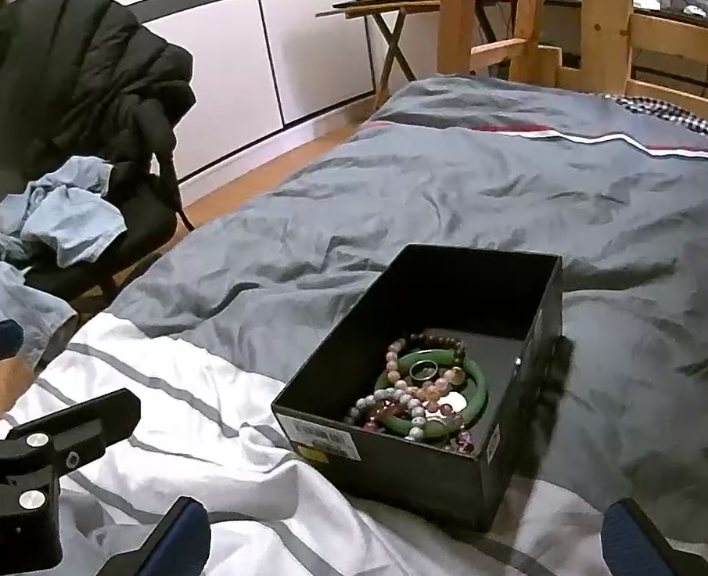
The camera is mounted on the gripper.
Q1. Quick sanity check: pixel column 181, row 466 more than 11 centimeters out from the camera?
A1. yes

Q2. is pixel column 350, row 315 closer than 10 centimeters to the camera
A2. no

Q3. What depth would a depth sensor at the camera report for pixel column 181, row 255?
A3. about 50.2 centimeters

